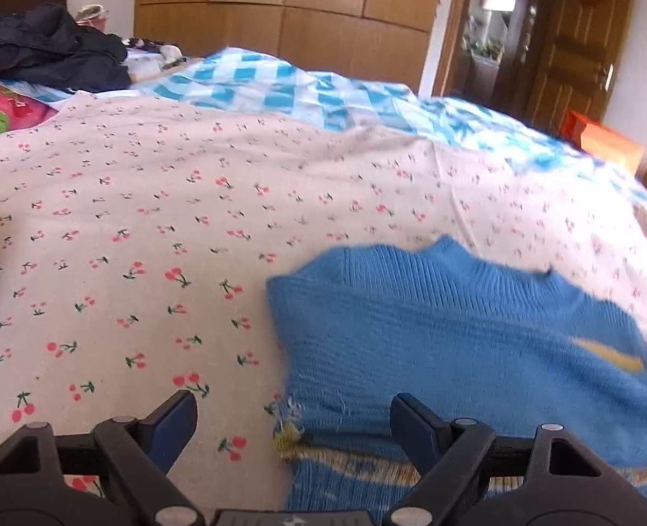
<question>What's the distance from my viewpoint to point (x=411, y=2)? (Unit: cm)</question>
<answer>Its depth is about 185.2 centimeters.</answer>
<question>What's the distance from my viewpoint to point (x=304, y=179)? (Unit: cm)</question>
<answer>Looks like 40.1 centimeters.</answer>
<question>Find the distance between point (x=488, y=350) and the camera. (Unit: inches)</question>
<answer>Estimated at 8.5 inches.</answer>
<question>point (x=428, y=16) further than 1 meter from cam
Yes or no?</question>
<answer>Yes</answer>
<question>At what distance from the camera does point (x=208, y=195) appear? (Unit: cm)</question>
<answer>About 34.9 centimeters.</answer>
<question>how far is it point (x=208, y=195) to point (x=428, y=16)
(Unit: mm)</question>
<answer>Around 2174 millimeters.</answer>
